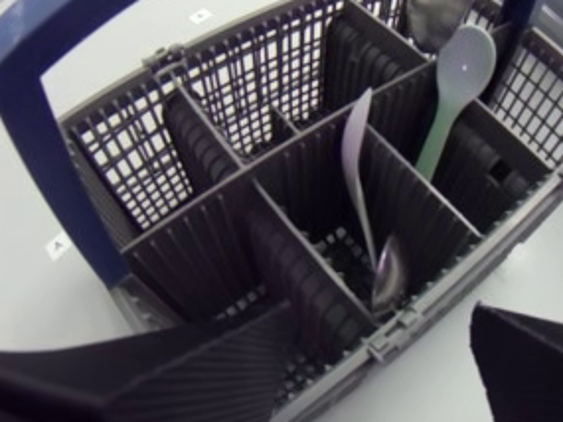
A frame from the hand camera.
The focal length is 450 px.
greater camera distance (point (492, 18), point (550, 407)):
Point (492, 18).
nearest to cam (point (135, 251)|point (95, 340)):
Point (135, 251).
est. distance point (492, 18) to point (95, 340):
0.291 metres.
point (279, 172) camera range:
0.168 metres.
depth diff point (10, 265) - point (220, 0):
-0.114 metres.
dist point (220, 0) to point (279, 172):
0.292 metres.
